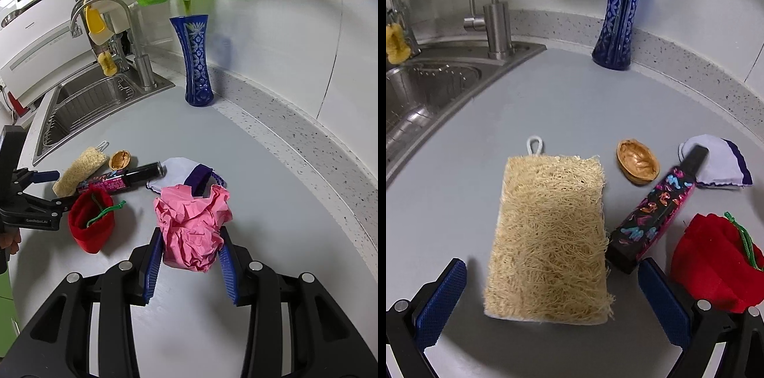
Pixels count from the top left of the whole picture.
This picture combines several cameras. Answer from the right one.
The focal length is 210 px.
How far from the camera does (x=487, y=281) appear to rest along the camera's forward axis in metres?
0.104

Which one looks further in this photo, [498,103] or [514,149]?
[498,103]

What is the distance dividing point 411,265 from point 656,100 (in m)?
0.290

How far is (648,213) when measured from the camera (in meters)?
0.117

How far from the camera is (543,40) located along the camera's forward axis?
0.291 metres

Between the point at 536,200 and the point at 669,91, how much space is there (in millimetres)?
246

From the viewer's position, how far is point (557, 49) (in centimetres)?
27.2

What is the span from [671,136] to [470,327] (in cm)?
23.1

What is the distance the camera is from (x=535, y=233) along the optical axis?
0.104 meters

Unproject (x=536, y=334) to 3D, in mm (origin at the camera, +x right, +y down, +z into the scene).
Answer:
(-20, 81, 93)

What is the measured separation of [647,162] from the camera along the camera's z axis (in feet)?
0.492

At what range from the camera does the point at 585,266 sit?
3.87 inches

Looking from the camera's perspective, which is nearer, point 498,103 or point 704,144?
point 704,144

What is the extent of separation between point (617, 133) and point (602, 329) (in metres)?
0.154

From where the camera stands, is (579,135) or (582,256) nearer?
(582,256)

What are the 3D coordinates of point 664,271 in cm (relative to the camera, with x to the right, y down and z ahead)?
(6.1, 5.3, 12.1)

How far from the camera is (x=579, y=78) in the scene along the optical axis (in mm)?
224
